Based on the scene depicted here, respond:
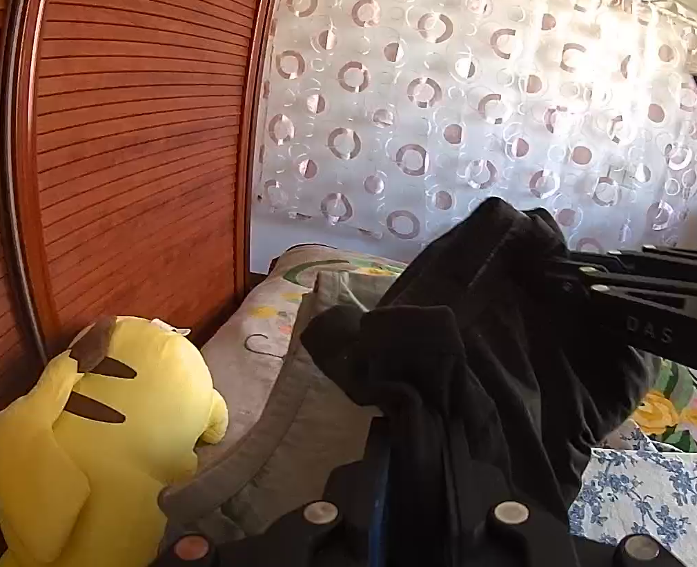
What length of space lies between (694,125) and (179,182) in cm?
215.7

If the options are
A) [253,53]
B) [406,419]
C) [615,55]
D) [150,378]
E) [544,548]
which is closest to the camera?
[544,548]

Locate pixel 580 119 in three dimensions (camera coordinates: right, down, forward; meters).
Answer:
(1.015, -0.777, 1.625)

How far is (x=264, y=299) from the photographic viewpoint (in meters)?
1.07

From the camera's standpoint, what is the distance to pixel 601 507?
10.93 inches

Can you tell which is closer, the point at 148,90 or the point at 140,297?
the point at 148,90

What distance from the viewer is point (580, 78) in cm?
154.8

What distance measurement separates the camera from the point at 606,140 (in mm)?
1622

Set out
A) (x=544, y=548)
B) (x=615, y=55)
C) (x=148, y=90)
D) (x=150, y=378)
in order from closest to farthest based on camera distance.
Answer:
1. (x=544, y=548)
2. (x=150, y=378)
3. (x=148, y=90)
4. (x=615, y=55)

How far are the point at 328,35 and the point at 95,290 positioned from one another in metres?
1.62

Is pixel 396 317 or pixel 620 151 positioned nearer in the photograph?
pixel 396 317

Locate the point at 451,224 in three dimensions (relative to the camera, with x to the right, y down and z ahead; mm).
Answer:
(478, -284, 1945)

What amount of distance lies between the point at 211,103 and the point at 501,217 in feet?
2.68

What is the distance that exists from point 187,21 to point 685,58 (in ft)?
6.83

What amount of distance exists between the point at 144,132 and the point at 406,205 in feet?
4.79

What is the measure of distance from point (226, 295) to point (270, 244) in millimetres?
1072

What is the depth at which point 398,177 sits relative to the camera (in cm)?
191.4

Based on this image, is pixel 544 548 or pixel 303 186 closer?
pixel 544 548

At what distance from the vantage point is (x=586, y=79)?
5.064ft

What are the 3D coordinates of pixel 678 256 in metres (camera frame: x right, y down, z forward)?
(0.172, -0.019, 0.175)

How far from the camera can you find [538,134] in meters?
1.71

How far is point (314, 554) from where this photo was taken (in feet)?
0.21

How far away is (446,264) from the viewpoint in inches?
8.01
